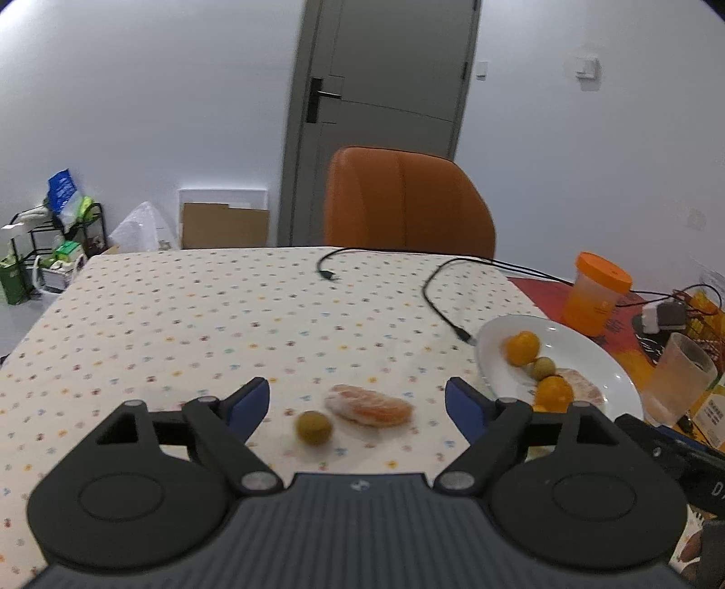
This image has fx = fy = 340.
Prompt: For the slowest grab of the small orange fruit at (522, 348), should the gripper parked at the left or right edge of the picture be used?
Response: left

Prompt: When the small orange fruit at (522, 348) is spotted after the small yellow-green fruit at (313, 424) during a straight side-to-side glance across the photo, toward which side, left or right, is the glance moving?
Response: right

